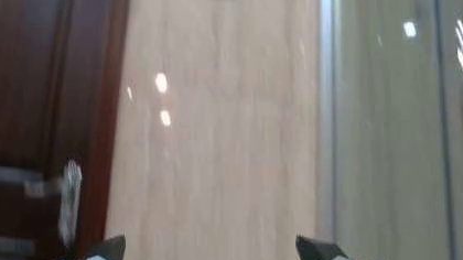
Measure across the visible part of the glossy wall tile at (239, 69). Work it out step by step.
Actual size ≈ 51.8 cm
Edge pixels: (124, 68), (317, 71)
Apparent size = √((317 - 124)² + (71 - 68)²) = 193 px
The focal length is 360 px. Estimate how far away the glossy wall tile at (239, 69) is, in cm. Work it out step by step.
Depth = focal length · actual size / apparent size = 360 · 51.8 / 193 = 96.6 cm
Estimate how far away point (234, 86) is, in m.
0.945
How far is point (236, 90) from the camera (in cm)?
94.4
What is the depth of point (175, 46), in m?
0.954
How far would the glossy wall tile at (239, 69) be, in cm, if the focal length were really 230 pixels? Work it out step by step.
Depth = focal length · actual size / apparent size = 230 · 51.8 / 193 = 61.7 cm
